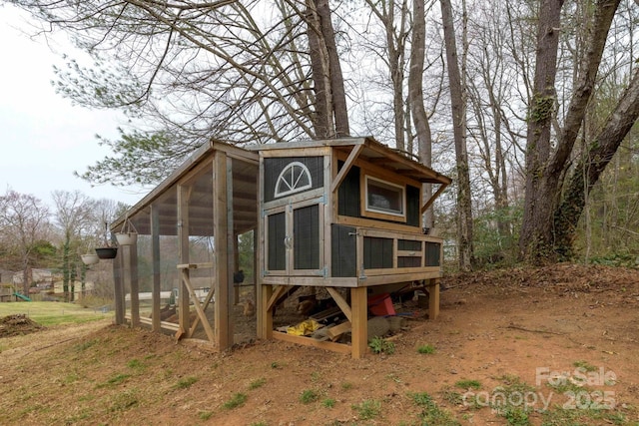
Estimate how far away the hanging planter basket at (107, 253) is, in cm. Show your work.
Opposite edges: (95, 253), (117, 252)
Real size ≈ 39.7 cm
Size in pixels = √((117 - 95)² + (253 - 252)²) = 22 px
Focal length ≈ 340 px
Depth = focal length × real size / size in pixels = 340 × 39.7 / 22 = 613.5 cm
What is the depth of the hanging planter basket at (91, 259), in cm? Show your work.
Opposite edges: (81, 259), (99, 259)
Real size ≈ 34.1 cm
Size in pixels = 99 - 81 = 18 px
Depth = focal length × real size / size in pixels = 340 × 34.1 / 18 = 644.1 cm
